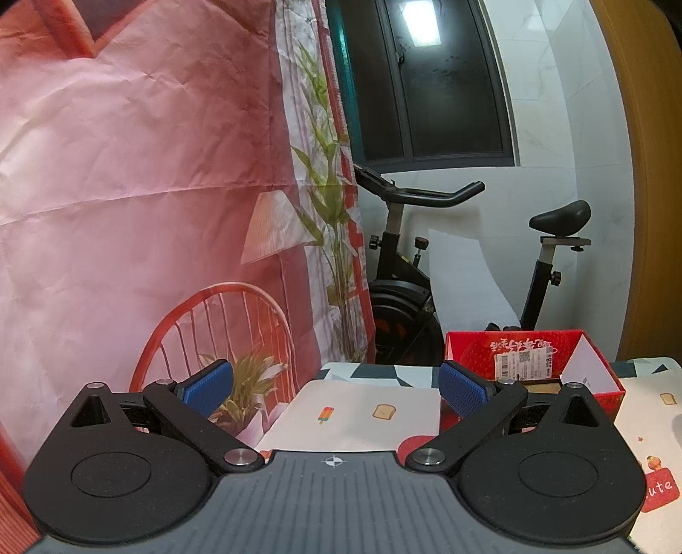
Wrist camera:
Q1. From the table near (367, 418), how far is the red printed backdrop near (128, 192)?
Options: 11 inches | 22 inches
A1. 22 inches

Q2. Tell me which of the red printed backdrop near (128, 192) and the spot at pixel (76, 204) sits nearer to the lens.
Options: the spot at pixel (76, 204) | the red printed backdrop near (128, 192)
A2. the spot at pixel (76, 204)

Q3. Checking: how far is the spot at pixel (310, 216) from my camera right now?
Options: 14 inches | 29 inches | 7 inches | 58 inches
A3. 29 inches

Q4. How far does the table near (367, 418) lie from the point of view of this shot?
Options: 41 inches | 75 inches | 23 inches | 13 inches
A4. 23 inches

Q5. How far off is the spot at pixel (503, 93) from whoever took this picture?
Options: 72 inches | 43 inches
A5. 43 inches

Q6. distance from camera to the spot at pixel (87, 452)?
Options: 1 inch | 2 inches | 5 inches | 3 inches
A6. 2 inches

